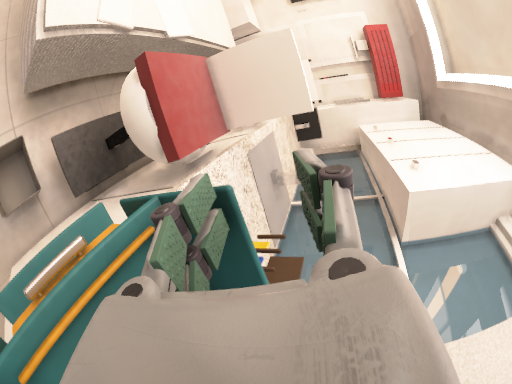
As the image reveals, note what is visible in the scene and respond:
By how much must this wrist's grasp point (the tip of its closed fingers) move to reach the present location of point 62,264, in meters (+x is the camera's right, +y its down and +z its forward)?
(-0.196, 0.065, -0.008)

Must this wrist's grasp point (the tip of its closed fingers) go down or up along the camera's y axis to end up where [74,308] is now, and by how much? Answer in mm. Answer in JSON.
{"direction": "down", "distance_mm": 75}

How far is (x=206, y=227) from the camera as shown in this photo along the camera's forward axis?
0.127 m

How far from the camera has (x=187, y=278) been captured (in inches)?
3.46

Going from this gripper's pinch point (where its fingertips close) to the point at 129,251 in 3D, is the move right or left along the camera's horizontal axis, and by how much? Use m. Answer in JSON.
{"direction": "left", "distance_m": 0.108}

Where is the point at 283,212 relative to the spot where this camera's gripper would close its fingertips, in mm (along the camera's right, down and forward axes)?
(168, 118, 1071)

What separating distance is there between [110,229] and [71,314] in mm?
128

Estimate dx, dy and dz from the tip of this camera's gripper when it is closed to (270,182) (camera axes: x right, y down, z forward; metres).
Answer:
(0.075, -0.058, 0.900)

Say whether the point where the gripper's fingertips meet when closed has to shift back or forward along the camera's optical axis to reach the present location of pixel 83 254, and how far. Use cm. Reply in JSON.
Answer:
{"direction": "forward", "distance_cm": 2.0}

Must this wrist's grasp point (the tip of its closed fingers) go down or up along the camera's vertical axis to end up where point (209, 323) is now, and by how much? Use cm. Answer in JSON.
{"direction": "down", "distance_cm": 1.7}

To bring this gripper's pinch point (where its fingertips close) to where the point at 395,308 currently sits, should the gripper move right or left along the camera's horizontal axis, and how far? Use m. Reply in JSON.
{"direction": "right", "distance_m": 0.022}

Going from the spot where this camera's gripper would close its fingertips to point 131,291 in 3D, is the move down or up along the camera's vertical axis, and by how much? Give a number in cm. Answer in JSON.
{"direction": "down", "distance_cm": 2.0}

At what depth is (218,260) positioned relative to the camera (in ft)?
0.395

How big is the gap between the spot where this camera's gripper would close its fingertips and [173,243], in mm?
64

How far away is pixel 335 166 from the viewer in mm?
84

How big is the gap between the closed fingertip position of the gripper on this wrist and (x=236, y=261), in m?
0.088

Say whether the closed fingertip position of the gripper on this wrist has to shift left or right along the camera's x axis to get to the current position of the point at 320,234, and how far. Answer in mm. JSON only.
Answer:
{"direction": "right", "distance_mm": 34}

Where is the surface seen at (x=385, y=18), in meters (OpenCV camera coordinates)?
(1.734, -2.323, 1.492)

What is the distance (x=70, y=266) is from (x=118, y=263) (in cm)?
8.7
